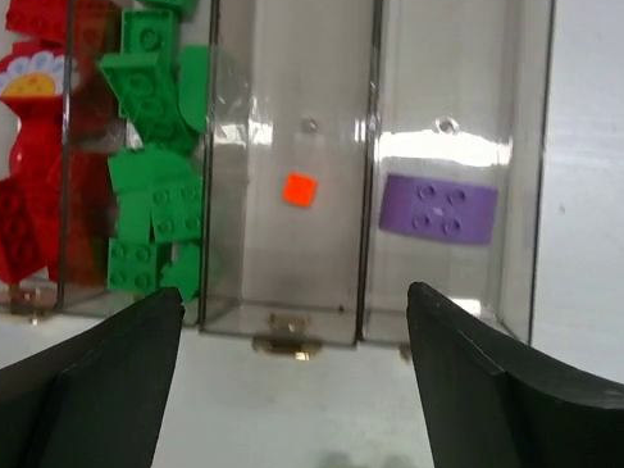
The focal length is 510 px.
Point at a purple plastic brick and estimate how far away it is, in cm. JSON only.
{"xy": [432, 208], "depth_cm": 26.9}
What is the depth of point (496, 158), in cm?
28.4
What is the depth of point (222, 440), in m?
0.32
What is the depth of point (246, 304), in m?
0.31
